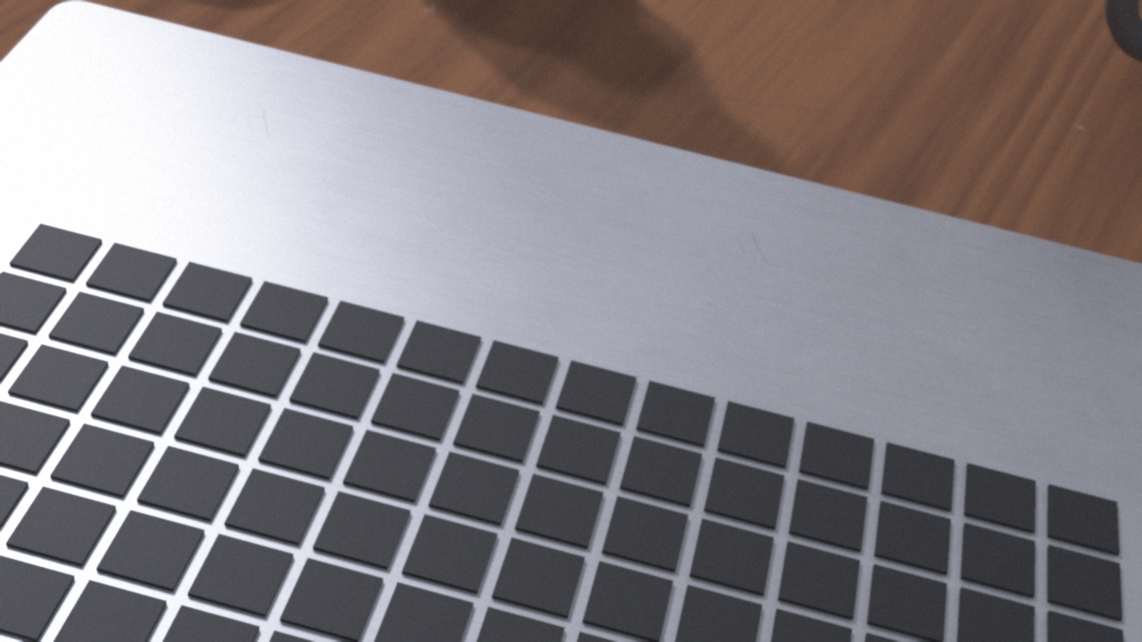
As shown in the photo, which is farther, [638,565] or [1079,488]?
[1079,488]

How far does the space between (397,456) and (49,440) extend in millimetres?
73

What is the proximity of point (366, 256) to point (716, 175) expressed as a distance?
10.4 cm

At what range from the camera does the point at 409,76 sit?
0.480 metres

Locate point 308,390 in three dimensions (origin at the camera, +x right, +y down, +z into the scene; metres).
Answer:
(-0.059, 0.016, 0.361)

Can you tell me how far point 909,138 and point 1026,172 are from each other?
3.6 centimetres

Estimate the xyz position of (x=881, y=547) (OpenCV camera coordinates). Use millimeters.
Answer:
(68, 49, 350)

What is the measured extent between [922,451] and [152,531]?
0.173m

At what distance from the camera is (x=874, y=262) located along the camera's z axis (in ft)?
1.396

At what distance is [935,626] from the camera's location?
0.336 m

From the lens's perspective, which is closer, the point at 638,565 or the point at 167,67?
the point at 638,565

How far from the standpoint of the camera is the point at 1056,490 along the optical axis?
0.371 m

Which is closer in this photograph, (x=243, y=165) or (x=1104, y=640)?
(x=1104, y=640)

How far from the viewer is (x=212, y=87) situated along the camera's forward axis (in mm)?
442

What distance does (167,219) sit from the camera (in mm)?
399

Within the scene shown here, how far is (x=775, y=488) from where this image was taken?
0.359 m

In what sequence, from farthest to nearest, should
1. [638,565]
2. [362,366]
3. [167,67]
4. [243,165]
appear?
[167,67], [243,165], [362,366], [638,565]

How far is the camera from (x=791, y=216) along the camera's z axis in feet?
1.428

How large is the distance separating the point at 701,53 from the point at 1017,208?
11.1 centimetres

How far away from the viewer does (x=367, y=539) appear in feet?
1.090

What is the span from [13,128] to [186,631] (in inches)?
6.63

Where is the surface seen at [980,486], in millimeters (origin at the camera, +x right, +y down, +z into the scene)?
(93, 38, 368)

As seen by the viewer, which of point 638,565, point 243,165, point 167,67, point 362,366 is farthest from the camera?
point 167,67
